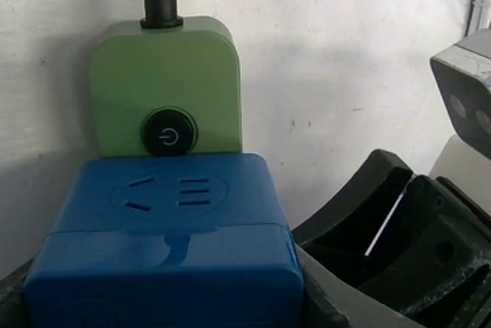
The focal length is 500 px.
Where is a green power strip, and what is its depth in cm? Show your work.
Pixel: (165, 85)
Edges: (91, 91), (239, 82)
Size in pixels = √((239 - 91)² + (91 - 82)²) = 148 px
Physical size ≈ 4.5 cm
Distance = focal length × physical size / size in pixels = 500 × 4.5 / 148 = 15.2 cm
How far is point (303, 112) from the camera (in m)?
0.260
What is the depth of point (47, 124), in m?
0.164
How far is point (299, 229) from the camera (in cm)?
21.7
